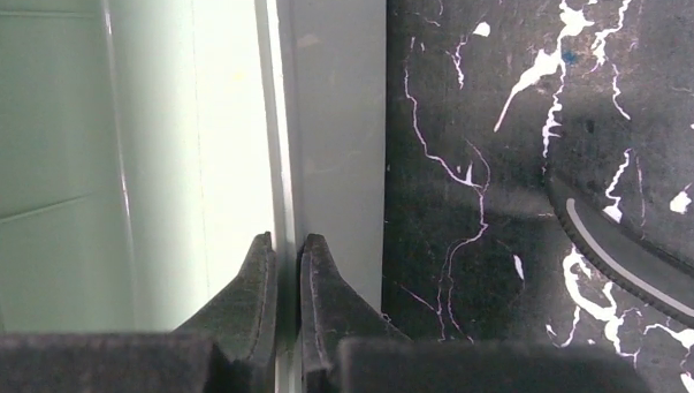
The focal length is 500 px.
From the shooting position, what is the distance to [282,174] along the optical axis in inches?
4.89

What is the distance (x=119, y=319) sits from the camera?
0.31 metres

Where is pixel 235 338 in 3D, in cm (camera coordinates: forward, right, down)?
(7.5, -1.7, 2.1)

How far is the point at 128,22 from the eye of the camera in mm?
270

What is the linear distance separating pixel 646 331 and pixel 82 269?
0.28 m

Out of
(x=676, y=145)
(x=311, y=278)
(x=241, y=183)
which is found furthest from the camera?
(x=241, y=183)

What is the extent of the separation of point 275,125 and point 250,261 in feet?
0.11

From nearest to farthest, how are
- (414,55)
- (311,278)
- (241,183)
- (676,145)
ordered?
1. (311,278)
2. (676,145)
3. (414,55)
4. (241,183)

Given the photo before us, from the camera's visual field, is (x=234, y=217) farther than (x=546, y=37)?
Yes

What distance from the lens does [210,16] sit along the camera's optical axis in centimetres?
24.8

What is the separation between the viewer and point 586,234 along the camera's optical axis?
18.6 cm

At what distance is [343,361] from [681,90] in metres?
0.18

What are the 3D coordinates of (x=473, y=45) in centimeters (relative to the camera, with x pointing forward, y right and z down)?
(19.7, 4.9, -5.9)

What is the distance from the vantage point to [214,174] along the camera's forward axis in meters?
0.27

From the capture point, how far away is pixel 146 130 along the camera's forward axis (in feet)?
0.93

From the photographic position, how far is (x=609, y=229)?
0.601 feet

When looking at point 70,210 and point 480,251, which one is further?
point 70,210

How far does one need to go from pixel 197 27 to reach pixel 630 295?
229 millimetres

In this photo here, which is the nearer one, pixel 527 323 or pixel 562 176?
pixel 562 176

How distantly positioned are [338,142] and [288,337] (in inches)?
3.88

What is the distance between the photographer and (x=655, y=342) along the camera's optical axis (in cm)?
19.4

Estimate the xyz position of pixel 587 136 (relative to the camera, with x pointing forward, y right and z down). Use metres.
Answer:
(0.187, 0.086, -0.022)

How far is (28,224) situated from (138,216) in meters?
0.07
